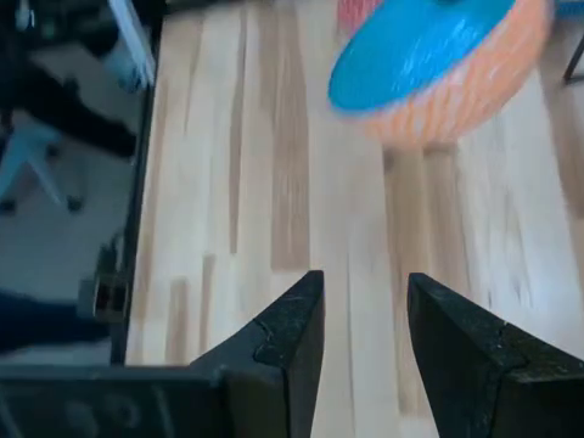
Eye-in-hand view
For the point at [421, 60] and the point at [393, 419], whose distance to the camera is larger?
point at [393, 419]
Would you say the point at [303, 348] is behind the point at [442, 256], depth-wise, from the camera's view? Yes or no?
no
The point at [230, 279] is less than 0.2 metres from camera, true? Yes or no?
no
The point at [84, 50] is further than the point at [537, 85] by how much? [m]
0.291
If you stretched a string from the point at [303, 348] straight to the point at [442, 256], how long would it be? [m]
0.360
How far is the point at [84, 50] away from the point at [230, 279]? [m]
0.510
